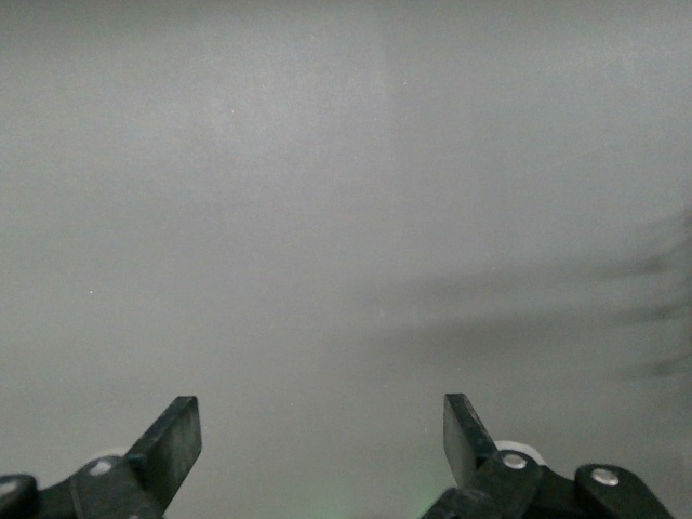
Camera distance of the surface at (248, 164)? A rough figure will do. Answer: 53 centimeters.
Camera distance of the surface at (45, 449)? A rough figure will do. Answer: 63 centimeters.
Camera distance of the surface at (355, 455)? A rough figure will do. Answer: 61 centimeters.
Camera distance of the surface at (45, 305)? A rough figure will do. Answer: 58 centimeters.
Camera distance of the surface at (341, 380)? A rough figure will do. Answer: 58 centimeters.
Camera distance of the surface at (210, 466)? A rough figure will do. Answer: 62 centimeters.
